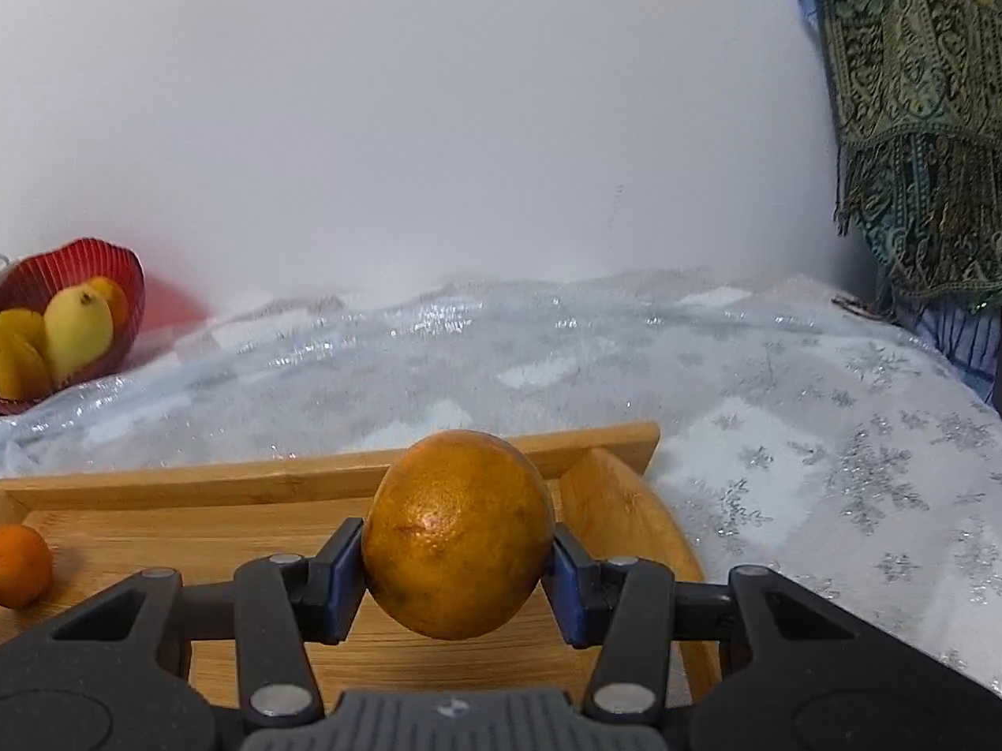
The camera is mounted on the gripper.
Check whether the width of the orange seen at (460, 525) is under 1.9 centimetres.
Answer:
No.
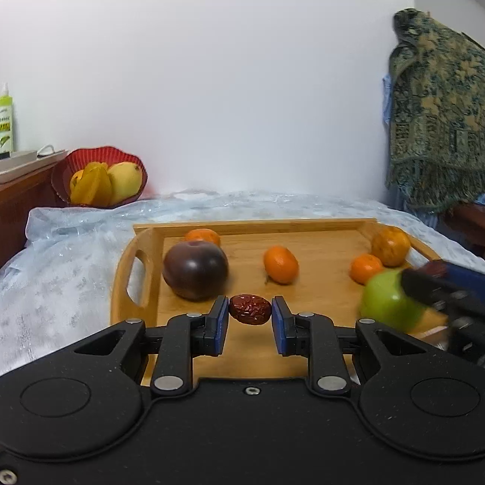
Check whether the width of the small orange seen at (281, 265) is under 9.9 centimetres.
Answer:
Yes.
